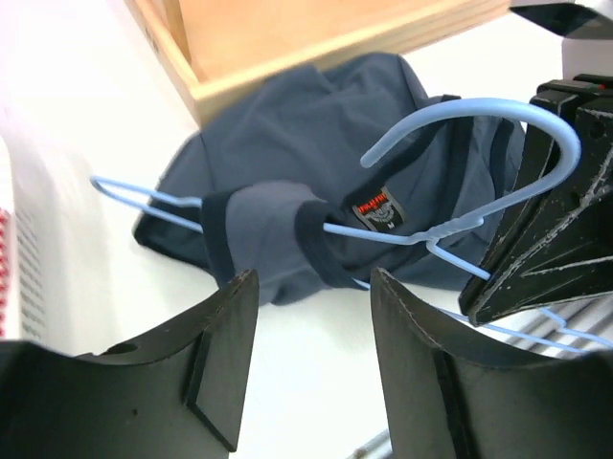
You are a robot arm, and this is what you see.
Is the width of the label at pixel (381, 214) above 2 cm? Return a boolean. -> true
